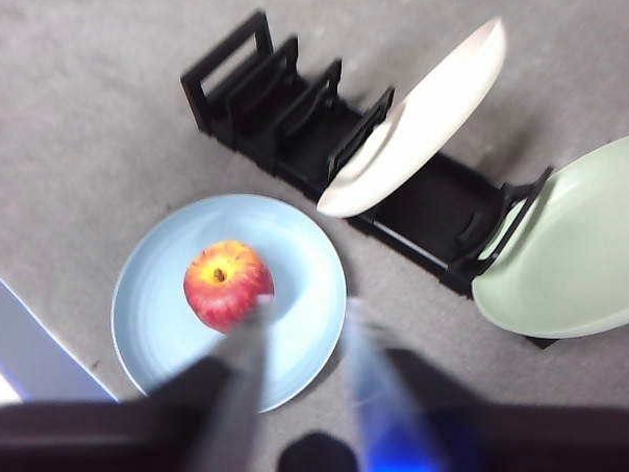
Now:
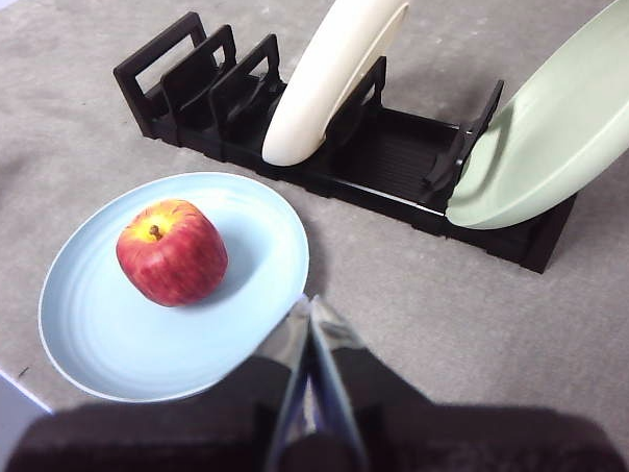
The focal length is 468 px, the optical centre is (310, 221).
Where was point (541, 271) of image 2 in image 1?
[542, 346]
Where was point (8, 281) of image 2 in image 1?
[78, 271]
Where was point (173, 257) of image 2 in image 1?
[234, 306]
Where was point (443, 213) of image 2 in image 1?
[469, 282]
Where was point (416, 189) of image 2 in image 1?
[448, 245]
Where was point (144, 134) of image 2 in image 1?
[200, 129]
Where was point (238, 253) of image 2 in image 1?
[282, 281]
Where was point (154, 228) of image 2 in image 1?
[218, 271]
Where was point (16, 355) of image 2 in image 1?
[88, 347]
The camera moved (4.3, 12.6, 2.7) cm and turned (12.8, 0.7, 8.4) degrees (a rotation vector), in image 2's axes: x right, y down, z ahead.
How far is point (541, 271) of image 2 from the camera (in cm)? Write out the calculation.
In image 1: (542, 346)
Lens distortion: small
Without the rotation = (542, 346) rotated by (-12.8, -0.7, -8.4) degrees = (578, 426)
Parallax in y = 426 - 271 = 155 px
Pixels from centre = 426 - 221 = 205 px
Depth = (focal length · move down - pixels from centre · move ahead) / parallax = (468 · 12.6 - 205 · 2.7) / 155 = (5896.8 - 553.5) / 155 = 5343.3 / 155 = 34.5 cm
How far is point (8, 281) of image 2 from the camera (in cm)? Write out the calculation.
In image 1: (78, 271)
Lens distortion: small
Without the rotation = (78, 271) rotated by (-12.8, -0.7, -8.4) degrees = (75, 419)
Parallax in y = 419 - 281 = 138 px
Pixels from centre = 419 - 221 = 198 px
Depth = (focal length · move down - pixels from centre · move ahead) / parallax = (468 · 12.6 - 198 · 2.7) / 138 = (5896.8 - 534.6) / 138 = 5362.2 / 138 = 38.9 cm
